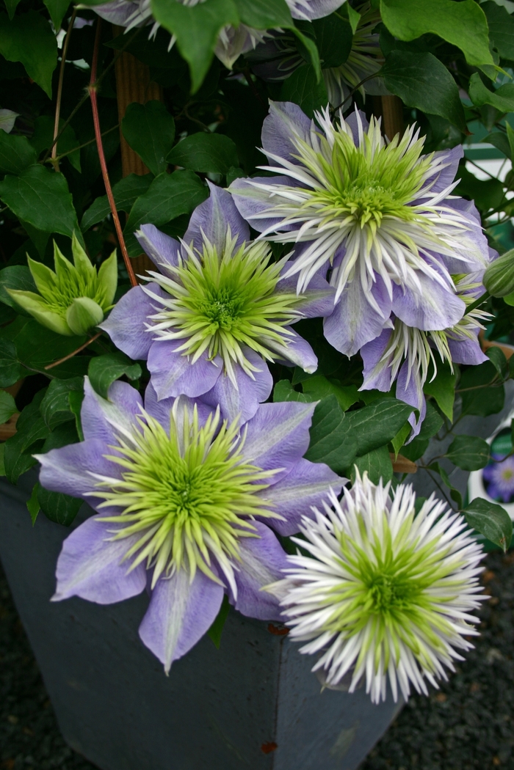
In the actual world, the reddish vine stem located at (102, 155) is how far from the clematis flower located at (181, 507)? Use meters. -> 0.178m
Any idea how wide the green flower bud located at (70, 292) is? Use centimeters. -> 4.6cm
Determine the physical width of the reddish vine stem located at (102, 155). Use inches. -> 0.1in
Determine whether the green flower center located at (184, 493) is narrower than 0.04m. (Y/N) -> N
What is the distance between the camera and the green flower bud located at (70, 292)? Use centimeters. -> 42.2cm
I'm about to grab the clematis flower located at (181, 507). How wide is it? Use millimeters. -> 124mm
